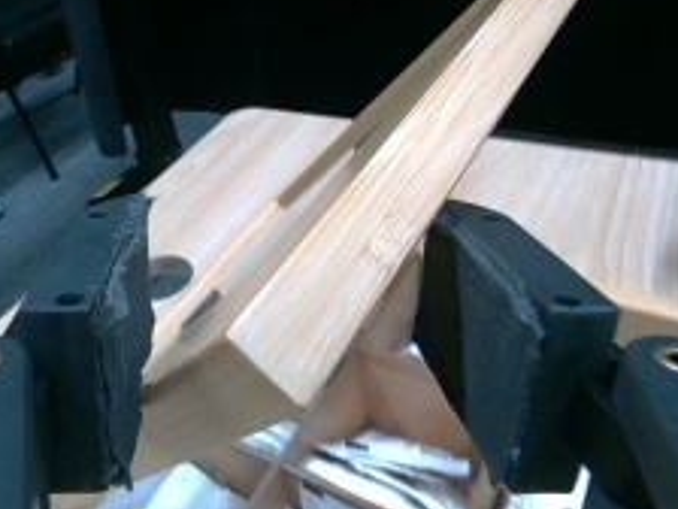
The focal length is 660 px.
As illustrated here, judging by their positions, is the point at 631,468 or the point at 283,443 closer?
the point at 631,468

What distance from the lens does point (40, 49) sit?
240.4 centimetres

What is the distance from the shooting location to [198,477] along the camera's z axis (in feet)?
0.901

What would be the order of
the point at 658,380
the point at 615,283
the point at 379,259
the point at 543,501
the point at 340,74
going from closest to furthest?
the point at 658,380 < the point at 379,259 < the point at 543,501 < the point at 615,283 < the point at 340,74

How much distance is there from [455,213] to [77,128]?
7.337ft

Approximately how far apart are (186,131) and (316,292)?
1837mm

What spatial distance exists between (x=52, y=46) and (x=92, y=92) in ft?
4.010

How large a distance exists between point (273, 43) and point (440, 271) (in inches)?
53.22

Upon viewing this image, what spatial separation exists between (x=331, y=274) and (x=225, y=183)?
47.8 cm

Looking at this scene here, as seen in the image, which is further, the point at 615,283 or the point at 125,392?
the point at 615,283

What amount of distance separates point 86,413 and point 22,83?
9.019 ft

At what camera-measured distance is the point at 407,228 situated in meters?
0.098

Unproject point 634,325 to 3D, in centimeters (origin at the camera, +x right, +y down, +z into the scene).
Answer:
(12.9, 3.2, 31.2)

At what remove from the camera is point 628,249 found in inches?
17.77

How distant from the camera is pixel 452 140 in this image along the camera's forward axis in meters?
0.110

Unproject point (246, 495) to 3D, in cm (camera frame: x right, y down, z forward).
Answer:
(-3.9, 10.1, 27.1)

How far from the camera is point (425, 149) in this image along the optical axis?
10.8 cm

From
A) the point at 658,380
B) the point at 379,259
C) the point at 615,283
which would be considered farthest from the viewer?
the point at 615,283

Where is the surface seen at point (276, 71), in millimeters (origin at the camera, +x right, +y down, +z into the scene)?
(-136, -391, 1407)

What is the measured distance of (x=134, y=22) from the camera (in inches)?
54.12

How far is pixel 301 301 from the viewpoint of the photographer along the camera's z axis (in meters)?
0.083

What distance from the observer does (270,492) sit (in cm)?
24.7

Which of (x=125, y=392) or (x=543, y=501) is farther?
(x=543, y=501)
